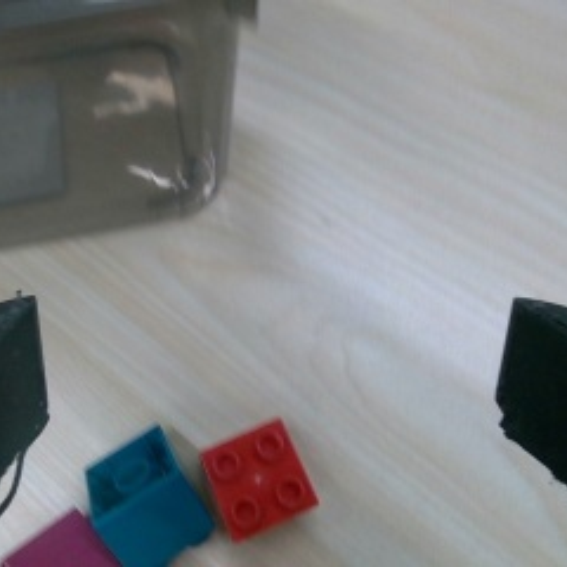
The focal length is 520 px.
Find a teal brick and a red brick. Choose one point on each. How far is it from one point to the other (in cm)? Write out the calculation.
Teal brick: at (147, 502), depth ~ 16.4 cm
Red brick: at (261, 476), depth ~ 17.5 cm
Offset across the image ~ 3.7 cm
Depth offset = 17.5 - 16.4 = 1.1 cm
Total distance = sqrt(offset across the image**2 + depth offset**2) = sqrt(3.7**2 + 1.1**2) = 3.9 cm
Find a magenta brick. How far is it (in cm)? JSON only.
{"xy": [67, 544], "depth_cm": 16.8}
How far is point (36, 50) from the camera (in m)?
0.113
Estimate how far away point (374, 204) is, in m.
0.236
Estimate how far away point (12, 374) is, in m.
0.080
